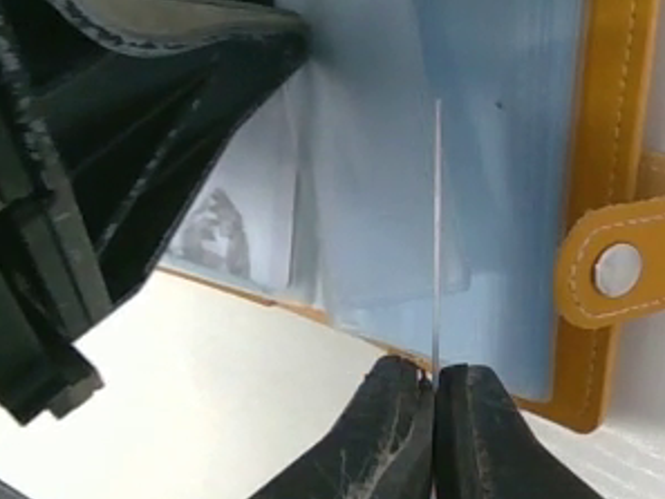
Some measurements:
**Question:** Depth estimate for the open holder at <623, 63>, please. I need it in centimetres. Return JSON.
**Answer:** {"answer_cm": 17.8}

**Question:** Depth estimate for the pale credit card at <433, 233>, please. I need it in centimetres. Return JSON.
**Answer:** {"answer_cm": 21.2}

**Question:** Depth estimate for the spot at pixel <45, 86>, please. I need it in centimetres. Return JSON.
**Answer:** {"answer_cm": 15.4}

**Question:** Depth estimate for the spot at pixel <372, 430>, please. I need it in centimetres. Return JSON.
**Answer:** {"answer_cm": 10.9}

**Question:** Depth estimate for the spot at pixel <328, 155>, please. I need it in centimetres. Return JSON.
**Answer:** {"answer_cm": 22.6}

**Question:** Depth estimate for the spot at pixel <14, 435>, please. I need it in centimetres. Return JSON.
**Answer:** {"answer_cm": 37.7}

